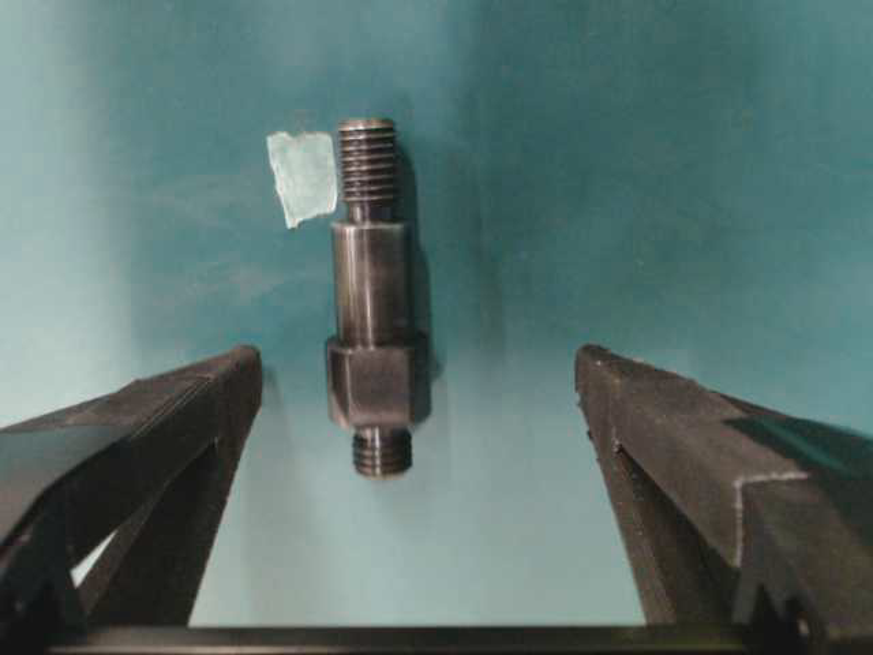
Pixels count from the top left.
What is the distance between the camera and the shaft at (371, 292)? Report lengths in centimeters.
14.9
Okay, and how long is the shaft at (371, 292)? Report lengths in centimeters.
6.2
